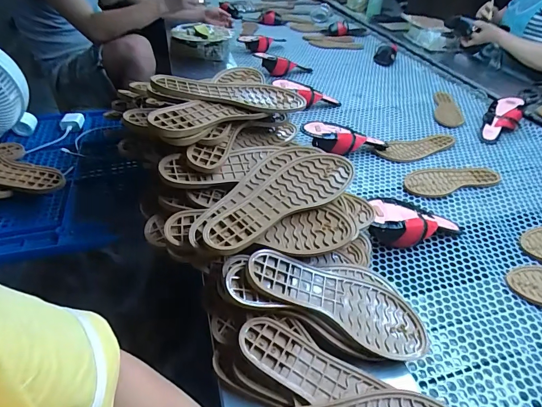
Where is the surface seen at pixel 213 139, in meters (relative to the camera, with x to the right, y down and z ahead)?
(-0.086, -0.097, 0.522)

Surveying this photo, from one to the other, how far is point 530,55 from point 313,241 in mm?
1292

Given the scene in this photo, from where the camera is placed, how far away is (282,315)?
450 mm

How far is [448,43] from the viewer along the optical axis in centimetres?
141.0

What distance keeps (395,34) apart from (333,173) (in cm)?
140.5

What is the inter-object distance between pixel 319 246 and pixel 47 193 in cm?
48.4

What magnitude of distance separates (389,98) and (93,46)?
1000 millimetres

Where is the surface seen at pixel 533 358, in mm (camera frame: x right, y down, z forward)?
(372, 219, 484)

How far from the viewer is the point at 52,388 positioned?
0.23m

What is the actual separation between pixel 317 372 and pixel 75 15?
4.207ft

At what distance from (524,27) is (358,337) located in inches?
53.34

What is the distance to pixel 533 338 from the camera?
509 millimetres

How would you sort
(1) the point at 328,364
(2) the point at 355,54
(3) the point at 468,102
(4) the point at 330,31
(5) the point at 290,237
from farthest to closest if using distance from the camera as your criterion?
1. (4) the point at 330,31
2. (2) the point at 355,54
3. (3) the point at 468,102
4. (5) the point at 290,237
5. (1) the point at 328,364

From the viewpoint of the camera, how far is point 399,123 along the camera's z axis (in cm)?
101.4

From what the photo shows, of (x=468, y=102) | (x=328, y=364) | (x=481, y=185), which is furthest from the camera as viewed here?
(x=468, y=102)

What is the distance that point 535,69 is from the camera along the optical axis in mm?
1242

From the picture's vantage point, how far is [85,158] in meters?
0.75

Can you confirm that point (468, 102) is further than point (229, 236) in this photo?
Yes

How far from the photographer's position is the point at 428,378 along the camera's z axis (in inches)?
18.14

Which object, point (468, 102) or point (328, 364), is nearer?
point (328, 364)

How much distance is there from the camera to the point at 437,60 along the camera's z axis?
1387mm

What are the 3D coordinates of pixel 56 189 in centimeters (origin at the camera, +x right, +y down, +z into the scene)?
(-37.6, -2.4, 61.7)

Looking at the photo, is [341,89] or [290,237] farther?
[341,89]
